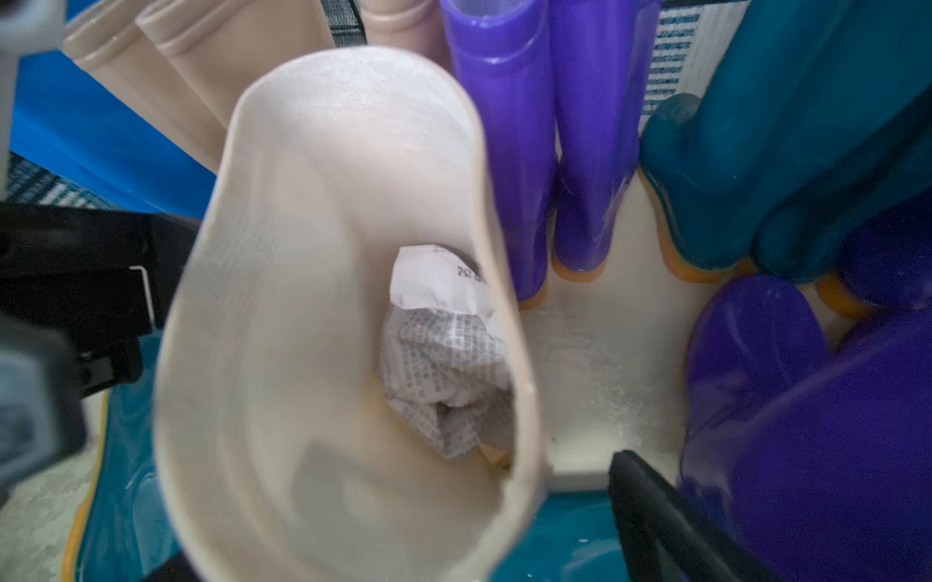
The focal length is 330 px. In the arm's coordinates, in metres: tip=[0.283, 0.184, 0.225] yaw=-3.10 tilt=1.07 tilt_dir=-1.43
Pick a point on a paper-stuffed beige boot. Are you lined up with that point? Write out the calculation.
Paper-stuffed beige boot: pixel (108, 47)
Going straight down, the gripper lands at: (511, 509)
Gap right in the image ≈ -0.250 m
Gap up in the image ≈ 0.252 m
Image right, in the arm's axes = (cos(yaw), sin(yaw)) = (cos(-3.10), sin(-3.10)) = (-0.999, -0.042)
Image up, in the arm's axes = (-sin(yaw), cos(yaw)) = (0.042, -0.999)
Move = gap right × image right + gap up × image up = -0.250 × (-0.999, -0.042) + 0.252 × (0.042, -0.999) = (0.260, -0.241) m
New position = tip + move = (0.283, 0.184) + (0.260, -0.241) = (0.543, -0.057) m
Distance to move = √(0.260² + (-0.241)²) = 0.355 m
Lined up (within 0.02 m)? 0.355 ≥ 0.02, so no
